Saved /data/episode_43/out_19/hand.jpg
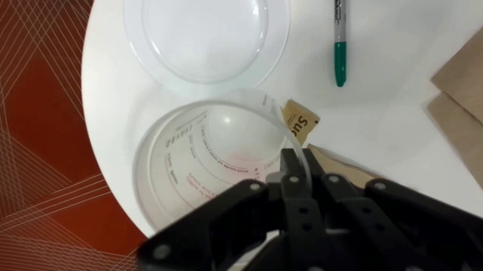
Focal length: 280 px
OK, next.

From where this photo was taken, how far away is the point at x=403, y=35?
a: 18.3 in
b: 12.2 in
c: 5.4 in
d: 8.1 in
b
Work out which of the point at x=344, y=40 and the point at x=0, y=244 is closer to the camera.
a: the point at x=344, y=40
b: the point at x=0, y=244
a
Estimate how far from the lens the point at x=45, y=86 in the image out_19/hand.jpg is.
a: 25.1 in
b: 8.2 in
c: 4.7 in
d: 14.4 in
a
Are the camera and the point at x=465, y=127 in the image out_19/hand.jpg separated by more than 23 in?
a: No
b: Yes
a
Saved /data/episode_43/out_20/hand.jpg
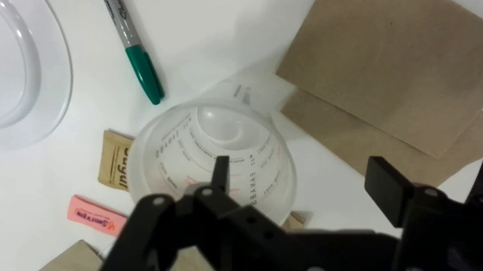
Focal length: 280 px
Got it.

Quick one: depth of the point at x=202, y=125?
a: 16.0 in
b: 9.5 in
b
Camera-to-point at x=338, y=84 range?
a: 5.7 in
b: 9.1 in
b
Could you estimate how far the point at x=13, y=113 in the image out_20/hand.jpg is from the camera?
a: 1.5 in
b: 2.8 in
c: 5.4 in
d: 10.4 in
d
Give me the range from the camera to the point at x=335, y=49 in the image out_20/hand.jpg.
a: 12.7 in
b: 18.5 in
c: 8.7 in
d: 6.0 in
c
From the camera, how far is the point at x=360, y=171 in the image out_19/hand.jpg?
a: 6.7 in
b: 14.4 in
b
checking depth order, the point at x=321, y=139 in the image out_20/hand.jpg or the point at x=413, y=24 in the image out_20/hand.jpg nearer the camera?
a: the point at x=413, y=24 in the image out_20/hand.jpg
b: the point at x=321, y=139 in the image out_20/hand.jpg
a
